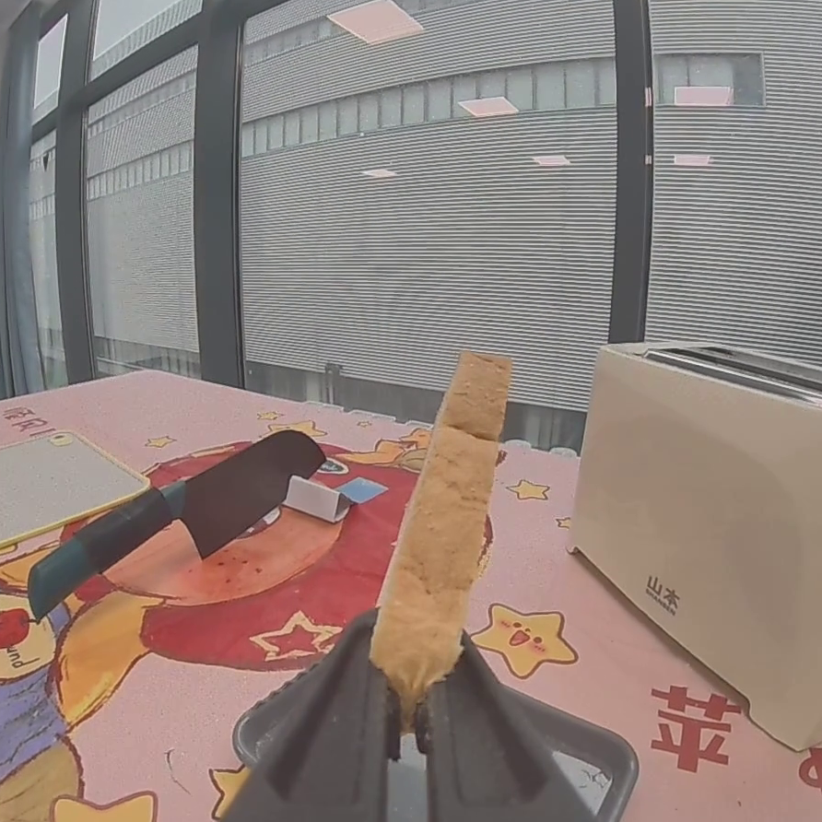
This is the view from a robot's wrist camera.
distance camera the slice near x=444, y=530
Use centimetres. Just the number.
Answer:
8.3
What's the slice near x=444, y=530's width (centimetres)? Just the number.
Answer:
1.6
